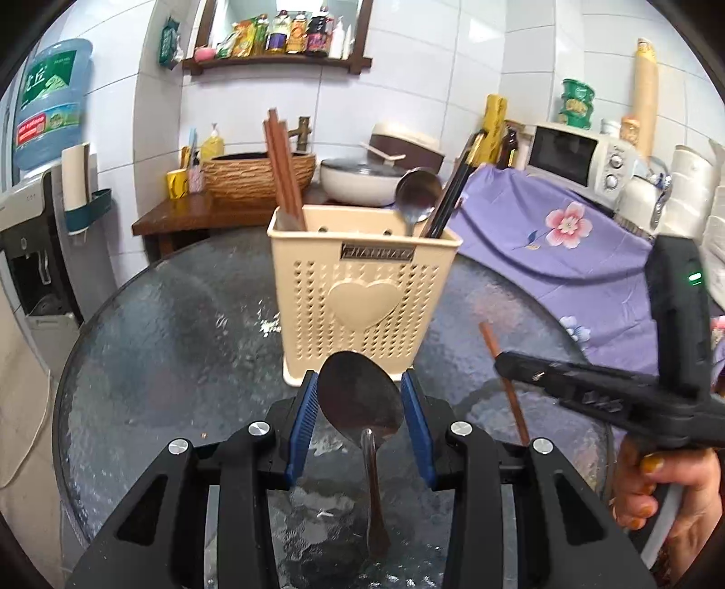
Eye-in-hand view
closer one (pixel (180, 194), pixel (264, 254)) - Pixel (264, 254).
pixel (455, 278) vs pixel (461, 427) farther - Pixel (455, 278).
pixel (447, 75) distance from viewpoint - 92.5 centimeters.
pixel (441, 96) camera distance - 98.7 centimeters.
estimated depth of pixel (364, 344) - 24.5 centimeters.
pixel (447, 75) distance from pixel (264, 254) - 122.1 centimeters.
